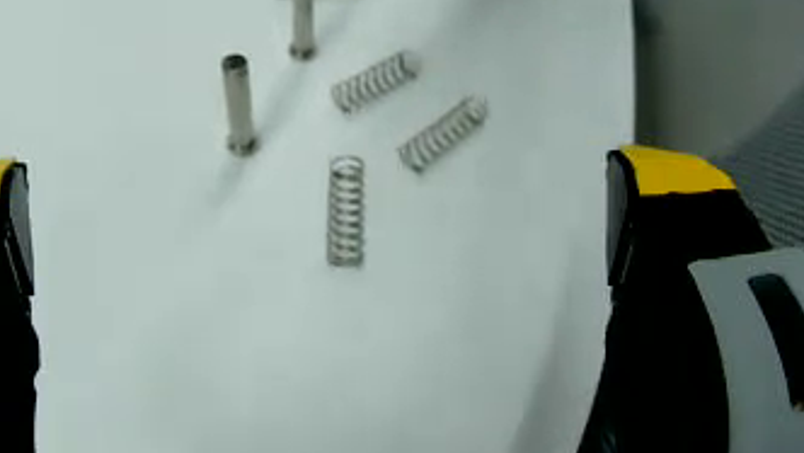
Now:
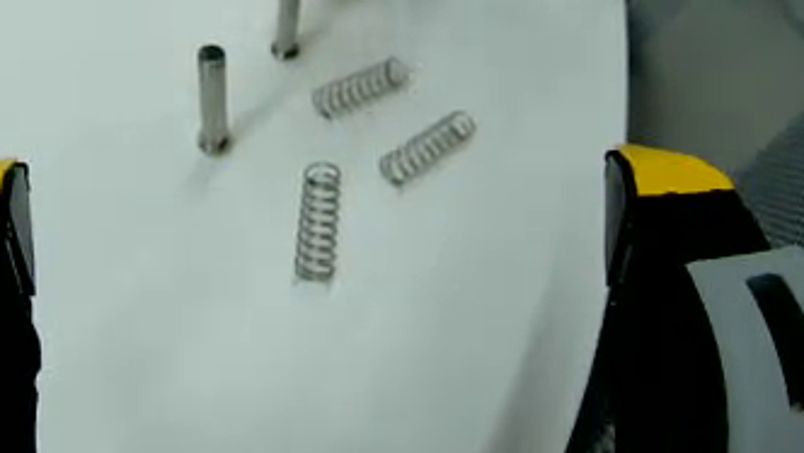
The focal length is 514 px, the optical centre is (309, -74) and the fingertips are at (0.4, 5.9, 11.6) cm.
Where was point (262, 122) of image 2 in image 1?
[286, 121]
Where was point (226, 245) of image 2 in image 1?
[258, 241]
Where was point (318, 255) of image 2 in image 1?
[348, 242]
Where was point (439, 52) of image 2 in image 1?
[451, 39]
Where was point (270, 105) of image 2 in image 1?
[292, 105]
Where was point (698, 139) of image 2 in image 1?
[707, 104]
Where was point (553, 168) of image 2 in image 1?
[566, 145]
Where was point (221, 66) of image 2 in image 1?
[244, 73]
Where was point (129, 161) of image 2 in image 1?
[160, 168]
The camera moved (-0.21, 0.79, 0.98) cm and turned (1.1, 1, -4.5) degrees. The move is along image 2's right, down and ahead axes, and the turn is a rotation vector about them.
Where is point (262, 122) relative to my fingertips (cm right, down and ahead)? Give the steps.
Same point in image 1: (286, 121)
Lens distortion: small
Without the rotation = (286, 121) rotated by (-1.1, -1, 4.5) degrees = (261, 130)
Disparity in y = 130 − 122 = 8 px, too small to triangulate
Depth ≈ 24.6 cm
Right of the camera ≈ -2.3 cm
Down from the camera ≈ 9.9 cm
From the fingertips = (right, down, depth) − fingertips = (-2.3, 9.9, 24.6) − (0.4, 5.9, 11.6) = (-2.7, 4.0, 13.0) cm
Between the fingers? no
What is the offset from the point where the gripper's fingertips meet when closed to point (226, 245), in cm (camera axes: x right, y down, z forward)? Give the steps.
Same point in image 1: (258, 241)
Lens distortion: too large to triangulate
Depth ≈ 18.1 cm
Right of the camera ≈ -3.4 cm
Down from the camera ≈ 13.2 cm
From the fingertips = (right, down, depth) − fingertips = (-3.4, 13.2, 18.1) − (0.4, 5.9, 11.6) = (-3.8, 7.3, 6.5) cm
Between the fingers? no
